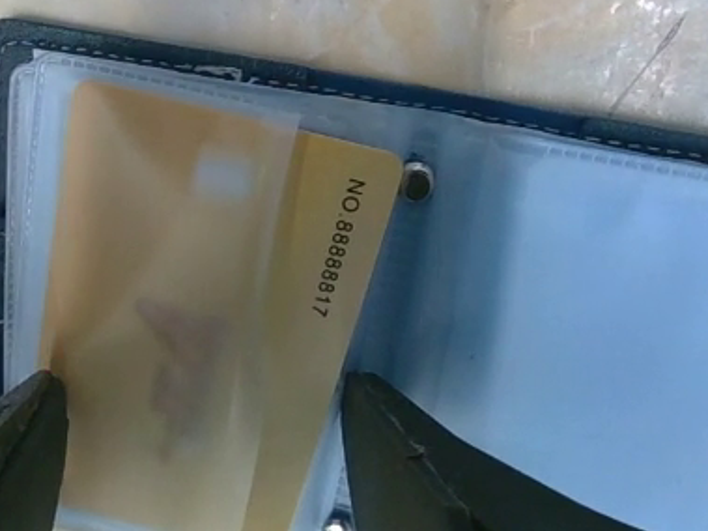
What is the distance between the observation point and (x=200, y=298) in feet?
0.481

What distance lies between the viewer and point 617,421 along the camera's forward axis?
0.153m

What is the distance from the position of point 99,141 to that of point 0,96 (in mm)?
21

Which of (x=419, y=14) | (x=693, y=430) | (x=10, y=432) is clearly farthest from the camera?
(x=693, y=430)

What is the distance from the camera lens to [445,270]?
146mm

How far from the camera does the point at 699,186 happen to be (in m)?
0.138

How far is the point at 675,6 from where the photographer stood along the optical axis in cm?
13.0

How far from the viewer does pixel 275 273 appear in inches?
5.69

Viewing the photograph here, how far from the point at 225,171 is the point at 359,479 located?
0.187 ft

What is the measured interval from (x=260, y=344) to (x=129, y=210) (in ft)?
0.113

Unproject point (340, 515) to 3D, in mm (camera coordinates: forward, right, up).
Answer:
(167, -3, -51)

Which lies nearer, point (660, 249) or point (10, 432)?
point (10, 432)

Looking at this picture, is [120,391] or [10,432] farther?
[120,391]

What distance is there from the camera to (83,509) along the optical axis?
0.546 feet

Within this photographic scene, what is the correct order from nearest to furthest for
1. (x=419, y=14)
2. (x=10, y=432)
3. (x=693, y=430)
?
(x=10, y=432), (x=419, y=14), (x=693, y=430)

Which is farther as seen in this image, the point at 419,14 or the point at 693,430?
the point at 693,430

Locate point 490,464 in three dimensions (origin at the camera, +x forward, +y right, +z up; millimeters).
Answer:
(102, 16, -24)

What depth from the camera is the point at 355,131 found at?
139 mm

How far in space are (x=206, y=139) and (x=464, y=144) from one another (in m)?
0.043

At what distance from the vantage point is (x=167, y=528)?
0.544 feet

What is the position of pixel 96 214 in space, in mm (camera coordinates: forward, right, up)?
(142, -47, 9)

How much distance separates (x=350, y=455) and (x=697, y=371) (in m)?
0.062
